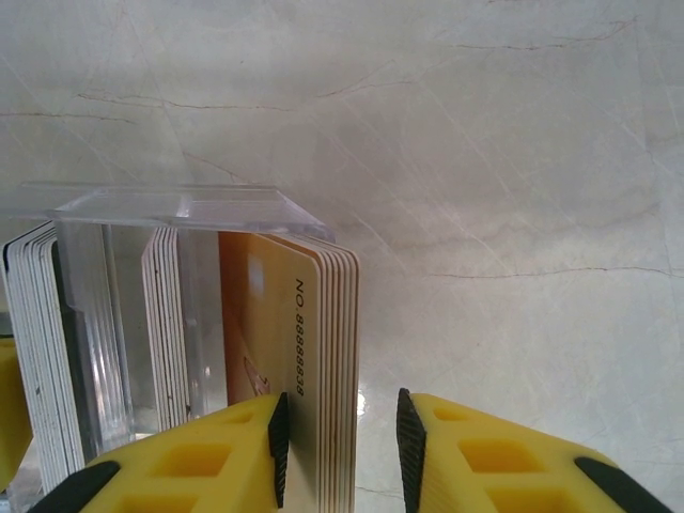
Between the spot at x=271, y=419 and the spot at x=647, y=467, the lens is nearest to the spot at x=271, y=419.
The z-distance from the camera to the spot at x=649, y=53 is 130 mm.
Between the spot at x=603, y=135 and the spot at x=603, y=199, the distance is 21 mm.
